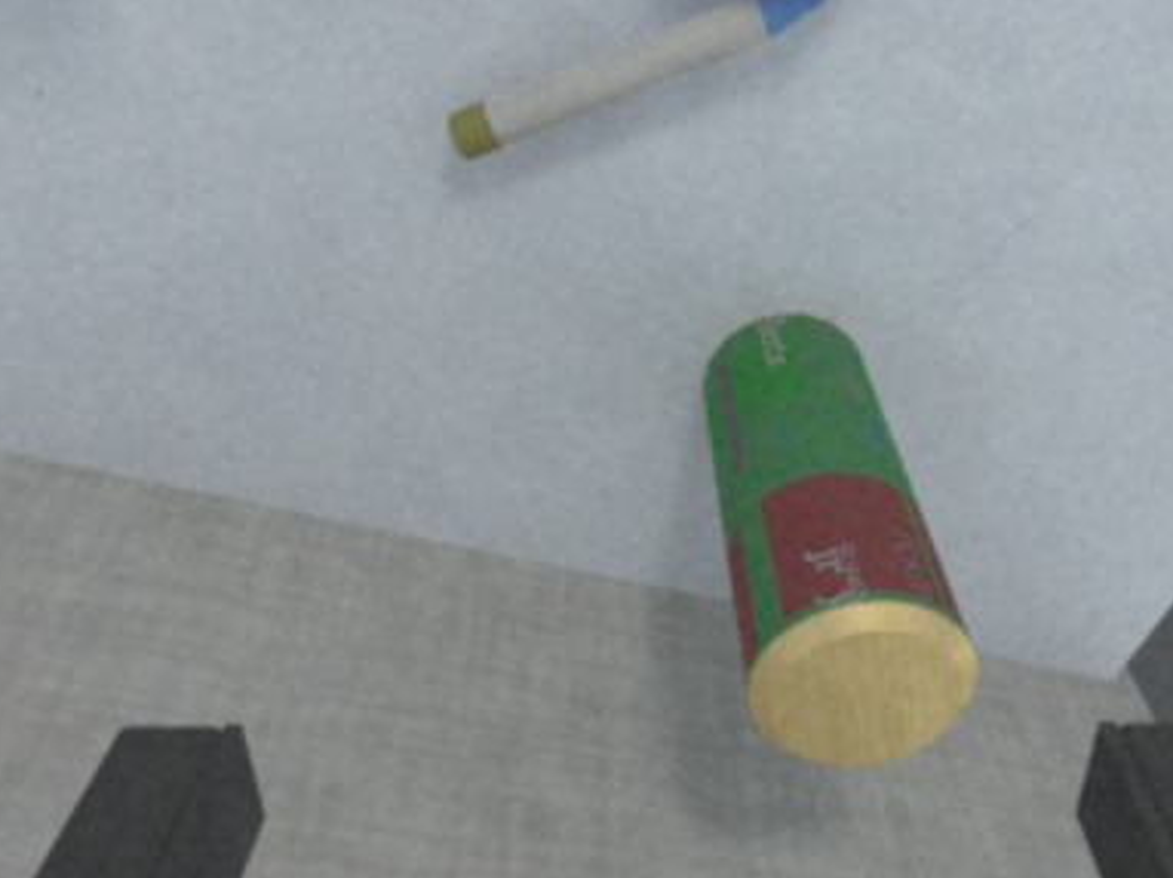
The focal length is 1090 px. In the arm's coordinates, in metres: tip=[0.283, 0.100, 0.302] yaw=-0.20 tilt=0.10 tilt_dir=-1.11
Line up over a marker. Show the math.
Marker: pixel (631, 69)
Spot straight below the gripper: (625, 93)
Error right in the image ≈ 0.001 m
Error up in the image ≈ 0.011 m
Image right, in the arm's axes = (cos(yaw), sin(yaw)) = (cos(-0.20), sin(-0.20)) = (0.980, -0.199)
Image up, in the arm's axes = (-sin(yaw), cos(yaw)) = (0.199, 0.980)
Move = error right * image right + error up * image up = 0.001 * (0.980, -0.199) + 0.011 * (0.199, 0.980) = (0.003, 0.011) m
Goal = tip + move = (0.283, 0.100) + (0.003, 0.011) = (0.286, 0.111) m
Length of the move = sqrt(0.003^2 + 0.011^2) = 0.011 m
Already lined up (within 0.02 m)? 0.011 < 0.02, so yes
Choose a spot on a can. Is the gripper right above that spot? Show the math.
Can: pixel (827, 551)
Spot straight below the gripper: (625, 93)
Error right in the image ≈ 0.042 m
Error up in the image ≈ -0.070 m
Image right, in the arm's axes = (cos(yaw), sin(yaw)) = (cos(-0.20), sin(-0.20)) = (0.980, -0.199)
Image up, in the arm's axes = (-sin(yaw), cos(yaw)) = (0.199, 0.980)
Move = error right * image right + error up * image up = 0.042 * (0.980, -0.199) + (-0.070) * (0.199, 0.980) = (0.027, -0.077) m
Goal = tip + move = (0.283, 0.100) + (0.027, -0.077) = (0.310, 0.023) m
Length of the move = sqrt(0.027^2 + (-0.077)^2) = 0.082 m
Lined up (within 0.02 m)? 0.082 >= 0.02, so no
